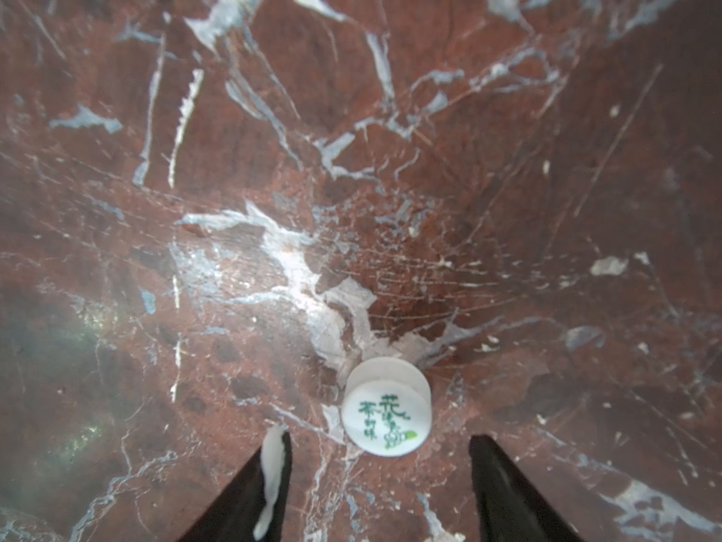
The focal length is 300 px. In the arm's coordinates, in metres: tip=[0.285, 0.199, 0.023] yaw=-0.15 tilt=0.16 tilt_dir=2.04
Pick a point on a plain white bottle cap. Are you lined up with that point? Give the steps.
Plain white bottle cap: pixel (388, 394)
Spot straight below the gripper: (380, 434)
Error right in the picture ≈ 0.002 m
Error up in the picture ≈ 0.014 m
Picture right, in the arm's axes = (cos(yaw), sin(yaw)) = (cos(-0.15), sin(-0.15)) = (0.989, -0.149)
Picture up, in the arm's axes = (-sin(yaw), cos(yaw)) = (0.149, 0.989)
Move = error right · picture right + error up · picture up = 0.002 · (0.989, -0.149) + 0.014 · (0.149, 0.989) = (0.004, 0.014) m
New position = tip + move = (0.285, 0.199) + (0.004, 0.014) = (0.289, 0.213) m
Length of the move = √(0.004² + 0.014²) = 0.015 m
Lined up (within 0.02 m)? 0.015 < 0.02, so yes
